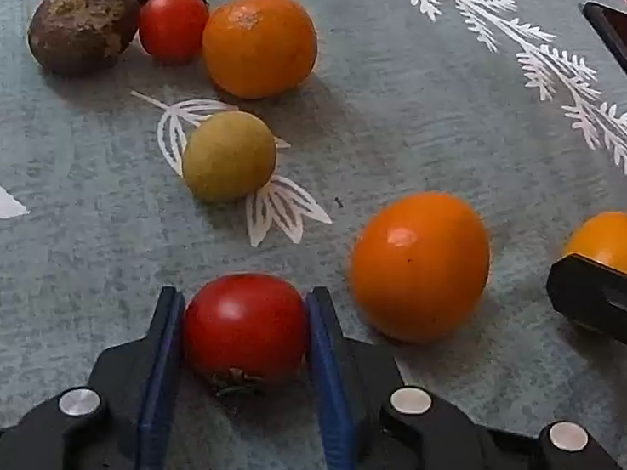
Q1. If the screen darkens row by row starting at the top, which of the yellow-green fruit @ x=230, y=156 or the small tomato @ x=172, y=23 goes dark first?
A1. The small tomato

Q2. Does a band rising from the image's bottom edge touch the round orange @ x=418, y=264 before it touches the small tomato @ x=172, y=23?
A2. Yes

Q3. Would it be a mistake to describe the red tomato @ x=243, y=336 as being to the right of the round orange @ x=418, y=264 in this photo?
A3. Yes

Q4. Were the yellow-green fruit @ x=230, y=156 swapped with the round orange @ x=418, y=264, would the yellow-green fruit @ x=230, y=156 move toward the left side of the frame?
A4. No

